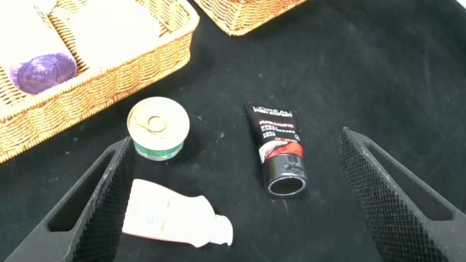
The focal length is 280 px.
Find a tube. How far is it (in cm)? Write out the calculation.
Pixel: (273, 122)
Edges: (258, 152), (299, 142)
Size in pixels = sqrt((299 - 258)^2 + (152 - 142)^2) = 42 px
Actual size ≈ 4.9 cm
Distance = focal length * actual size / size in pixels = 280 * 4.9 / 42 = 32.7 cm
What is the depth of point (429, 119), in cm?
43.4
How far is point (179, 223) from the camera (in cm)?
26.3
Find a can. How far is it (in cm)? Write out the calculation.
Pixel: (158, 119)
Edges: (158, 97), (158, 160)
Size in pixels = 160 - 97 = 63 px
Actual size ≈ 7.1 cm
Distance = focal length * actual size / size in pixels = 280 * 7.1 / 63 = 31.6 cm
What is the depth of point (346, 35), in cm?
47.9
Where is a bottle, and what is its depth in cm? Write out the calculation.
Pixel: (167, 216)
Edges: (175, 241), (186, 196)
Size in pixels = sqrt((186 - 175)^2 + (241 - 196)^2) = 46 px
Actual size ≈ 4.4 cm
Distance = focal length * actual size / size in pixels = 280 * 4.4 / 46 = 26.8 cm
